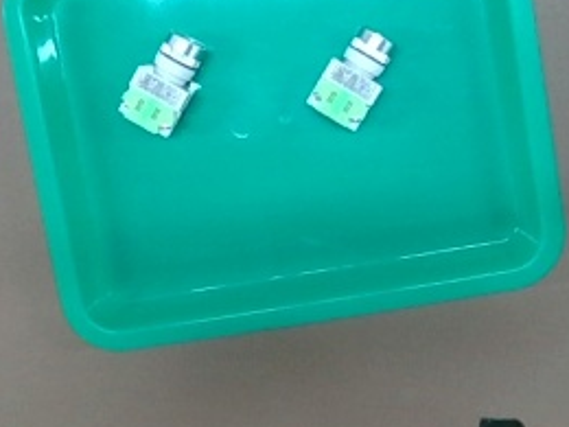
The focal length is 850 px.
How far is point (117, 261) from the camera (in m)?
0.585
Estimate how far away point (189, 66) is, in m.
0.543
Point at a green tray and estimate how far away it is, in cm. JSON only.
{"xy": [300, 217], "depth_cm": 57.7}
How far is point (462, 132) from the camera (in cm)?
56.7
